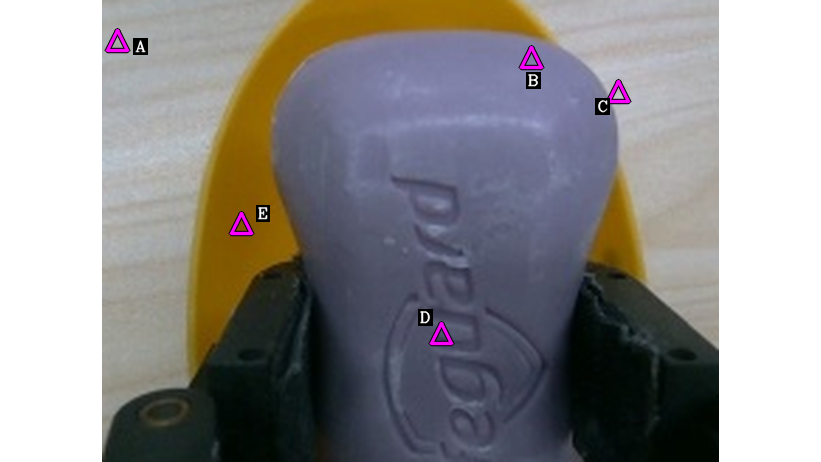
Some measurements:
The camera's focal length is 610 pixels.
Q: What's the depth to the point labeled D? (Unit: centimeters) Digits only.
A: 7.7
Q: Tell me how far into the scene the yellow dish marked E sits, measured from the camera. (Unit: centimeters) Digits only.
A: 9.1
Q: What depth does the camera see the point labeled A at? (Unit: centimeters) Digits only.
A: 14.7
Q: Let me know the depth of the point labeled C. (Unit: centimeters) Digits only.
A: 16.8
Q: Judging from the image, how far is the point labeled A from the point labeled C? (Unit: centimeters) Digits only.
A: 12.9
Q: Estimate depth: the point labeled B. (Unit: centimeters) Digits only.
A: 8.2
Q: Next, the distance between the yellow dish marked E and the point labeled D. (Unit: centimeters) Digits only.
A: 3.6
